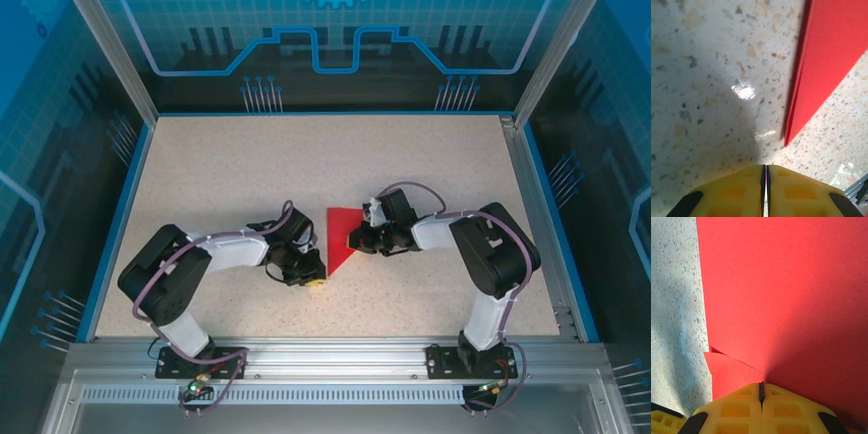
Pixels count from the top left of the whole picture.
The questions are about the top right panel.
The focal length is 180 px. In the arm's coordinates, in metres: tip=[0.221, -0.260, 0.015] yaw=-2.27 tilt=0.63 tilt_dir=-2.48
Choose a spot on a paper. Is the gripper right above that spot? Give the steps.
Paper: at (836, 54)
Spot straight below the gripper: (759, 165)
Offset right in the picture ≈ 0.044 m
Offset up in the picture ≈ 0.054 m
Picture right, in the arm's axes = (cos(yaw), sin(yaw)) = (cos(-2.27), sin(-2.27)) = (-0.644, -0.765)
Picture up, in the arm's axes = (-sin(yaw), cos(yaw)) = (0.765, -0.644)
Move = offset right × picture right + offset up × picture up = 0.044 × (-0.644, -0.765) + 0.054 × (0.765, -0.644) = (0.013, -0.068) m
New position = tip + move = (0.221, -0.260) + (0.013, -0.068) = (0.234, -0.328) m
Distance to move = √(0.013² + (-0.068)²) = 0.069 m
Lined up (within 0.02 m)? 0.069 ≥ 0.02, so no
